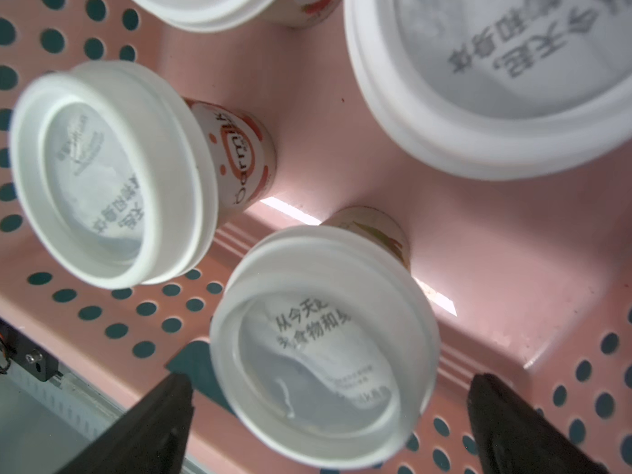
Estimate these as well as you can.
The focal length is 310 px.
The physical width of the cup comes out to 0.071 m.
